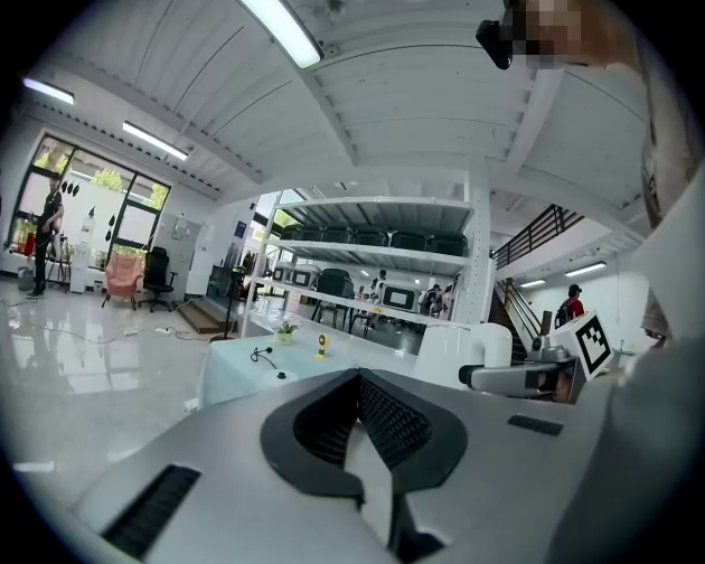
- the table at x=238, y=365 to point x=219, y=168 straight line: 3.87 meters
